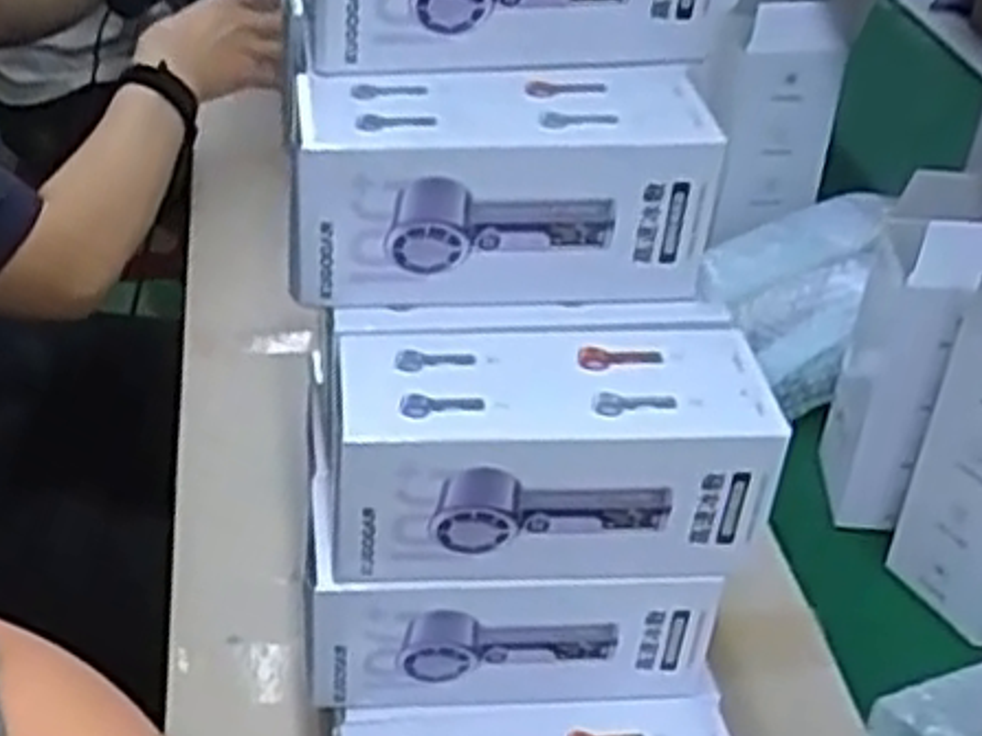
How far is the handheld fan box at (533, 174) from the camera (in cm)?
54.0
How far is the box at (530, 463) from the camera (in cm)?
52.5
